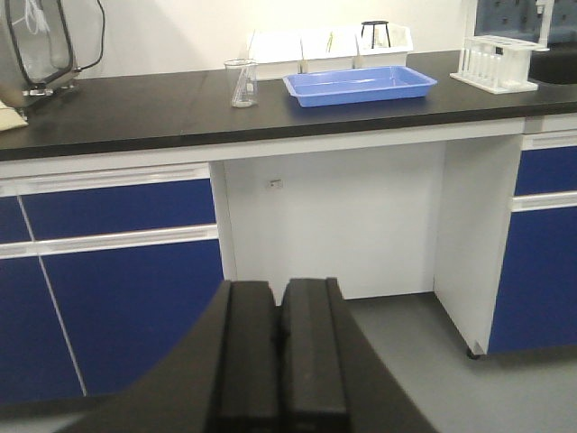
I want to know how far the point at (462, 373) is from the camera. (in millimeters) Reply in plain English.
The z-distance from the camera to the point at (462, 373) is 1230mm.

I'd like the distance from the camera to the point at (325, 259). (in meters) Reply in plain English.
Along the camera's viewing axis, the point at (325, 259) is 1.44m out.

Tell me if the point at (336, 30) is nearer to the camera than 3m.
Yes.

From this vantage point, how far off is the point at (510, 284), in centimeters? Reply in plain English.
The point at (510, 284) appears at a camera distance of 109cm.

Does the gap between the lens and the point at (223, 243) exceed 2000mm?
No.

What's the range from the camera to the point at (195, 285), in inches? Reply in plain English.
In this image, the depth of the point at (195, 285) is roughly 40in.

